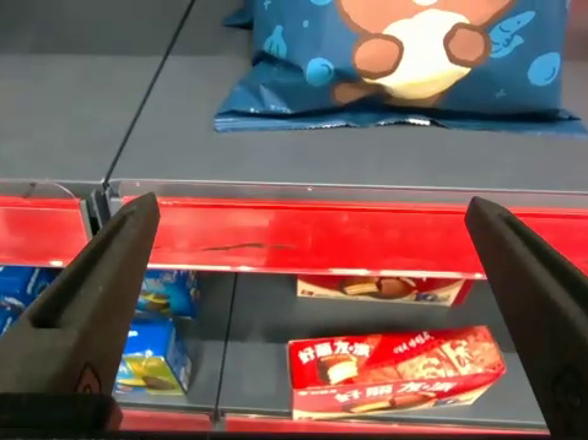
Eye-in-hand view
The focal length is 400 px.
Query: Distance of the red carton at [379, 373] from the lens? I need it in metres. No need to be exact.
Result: 0.46 metres
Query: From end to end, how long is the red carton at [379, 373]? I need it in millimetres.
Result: 247 millimetres
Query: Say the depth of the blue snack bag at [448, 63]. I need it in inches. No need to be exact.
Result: 8 inches
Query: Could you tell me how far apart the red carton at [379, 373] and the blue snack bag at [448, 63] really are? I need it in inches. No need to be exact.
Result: 14 inches
